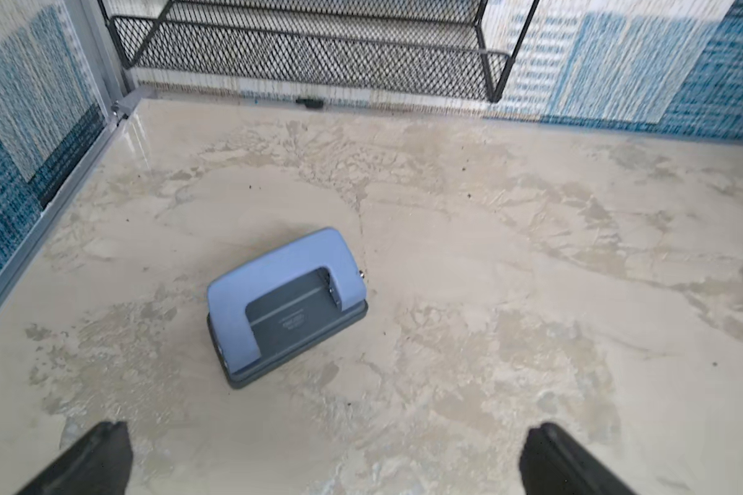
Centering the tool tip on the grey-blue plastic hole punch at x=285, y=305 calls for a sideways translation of 3.0cm to the left.
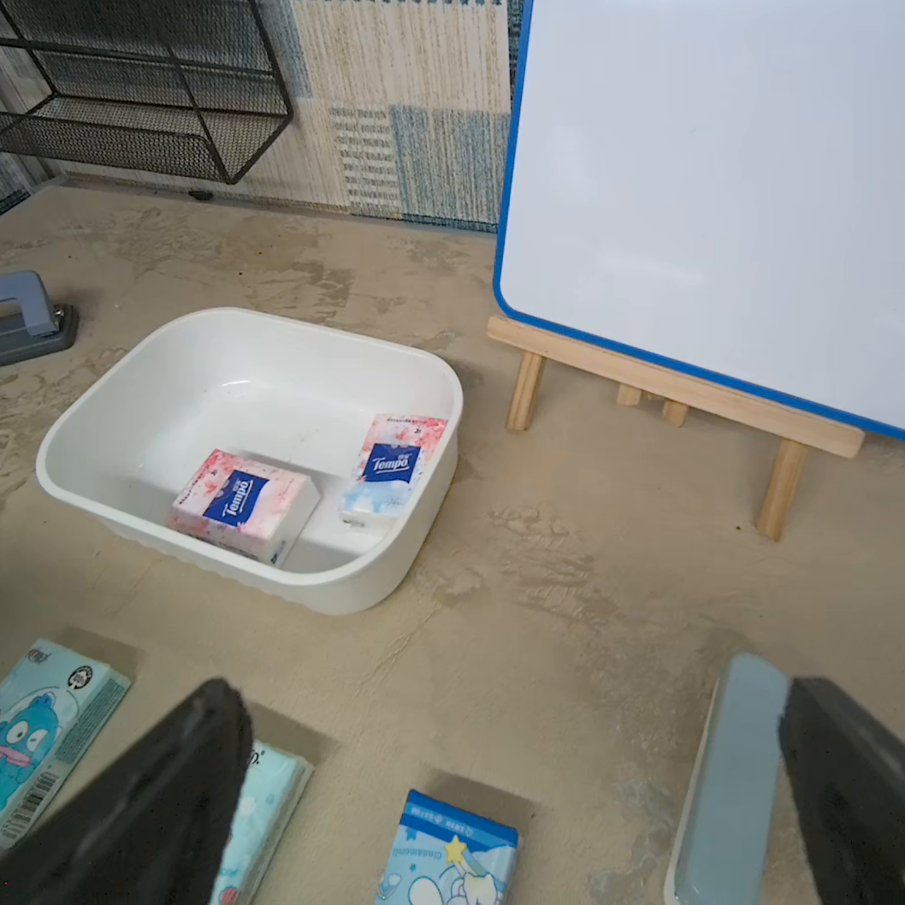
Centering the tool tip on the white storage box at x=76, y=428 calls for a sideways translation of 28.6cm to the left.
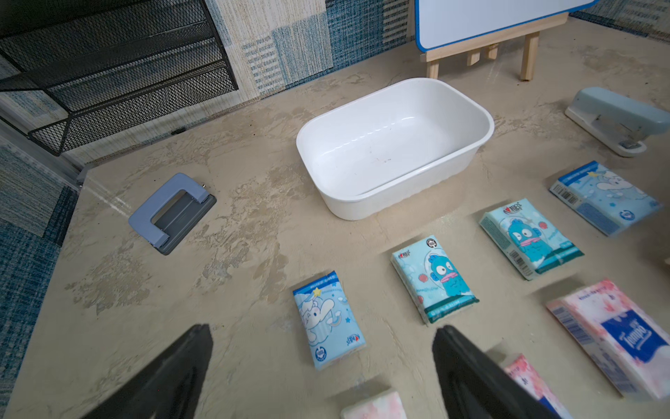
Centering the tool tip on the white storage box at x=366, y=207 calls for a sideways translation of 5.1cm to the right.
